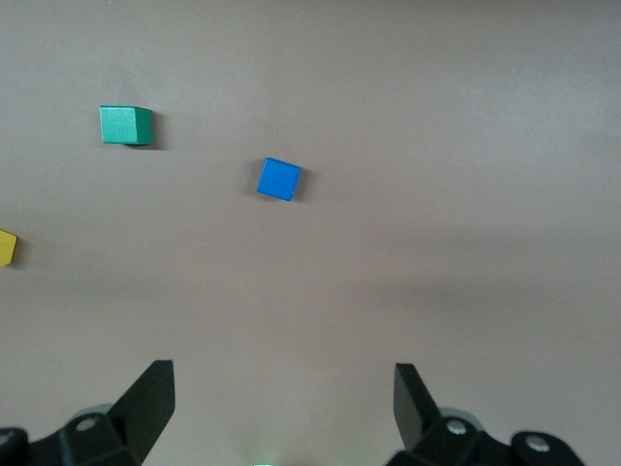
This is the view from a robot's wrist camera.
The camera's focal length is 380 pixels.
viewer distance to point (173, 331)	25 inches
blue block (x, y)	(280, 180)
depth at the green block	20 inches
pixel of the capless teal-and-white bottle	not visible
